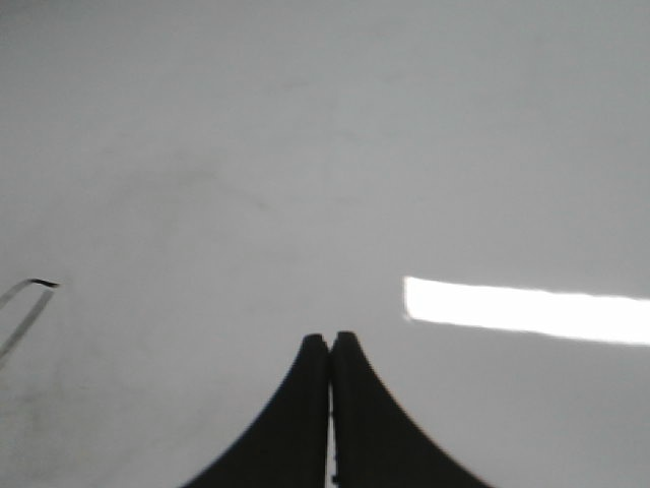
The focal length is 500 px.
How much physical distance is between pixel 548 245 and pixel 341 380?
0.717 ft

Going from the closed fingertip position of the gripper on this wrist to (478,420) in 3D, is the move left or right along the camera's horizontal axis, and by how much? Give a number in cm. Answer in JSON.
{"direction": "right", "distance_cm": 6.9}

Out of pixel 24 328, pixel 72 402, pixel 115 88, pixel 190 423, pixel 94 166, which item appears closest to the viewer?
pixel 190 423

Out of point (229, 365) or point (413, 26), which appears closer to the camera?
point (229, 365)

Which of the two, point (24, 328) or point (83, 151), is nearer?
point (24, 328)

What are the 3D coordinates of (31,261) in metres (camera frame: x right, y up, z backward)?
(-0.213, -0.020, -0.360)

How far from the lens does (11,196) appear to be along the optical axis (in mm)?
409

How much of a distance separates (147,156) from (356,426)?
0.364 m

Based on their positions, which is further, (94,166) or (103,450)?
(94,166)

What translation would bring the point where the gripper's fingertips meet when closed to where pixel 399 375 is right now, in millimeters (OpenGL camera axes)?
(35, -40, -134)

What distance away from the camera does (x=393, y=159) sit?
0.333m

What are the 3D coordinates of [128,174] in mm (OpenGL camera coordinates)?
(-156, 46, -388)

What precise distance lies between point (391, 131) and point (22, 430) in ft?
0.950

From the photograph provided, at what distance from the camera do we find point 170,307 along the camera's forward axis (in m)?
0.305

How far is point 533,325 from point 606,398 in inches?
1.70

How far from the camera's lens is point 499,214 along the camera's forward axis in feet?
0.954

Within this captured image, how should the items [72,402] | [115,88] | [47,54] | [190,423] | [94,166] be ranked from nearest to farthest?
[190,423] → [72,402] → [94,166] → [115,88] → [47,54]

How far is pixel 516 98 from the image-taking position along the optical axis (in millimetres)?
338

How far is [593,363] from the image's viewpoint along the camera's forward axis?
235 mm

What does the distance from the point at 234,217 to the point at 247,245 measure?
0.092ft

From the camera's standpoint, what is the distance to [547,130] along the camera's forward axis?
31.6 centimetres

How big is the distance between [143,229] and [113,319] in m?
0.069

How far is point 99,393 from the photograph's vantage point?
0.927 feet

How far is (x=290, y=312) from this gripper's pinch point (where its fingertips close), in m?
0.168

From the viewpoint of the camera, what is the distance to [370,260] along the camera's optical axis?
29.2 centimetres

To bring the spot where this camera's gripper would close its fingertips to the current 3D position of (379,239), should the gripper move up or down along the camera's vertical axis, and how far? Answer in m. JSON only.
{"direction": "up", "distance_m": 0.028}

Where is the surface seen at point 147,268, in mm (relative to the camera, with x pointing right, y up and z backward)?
(-119, -23, -329)
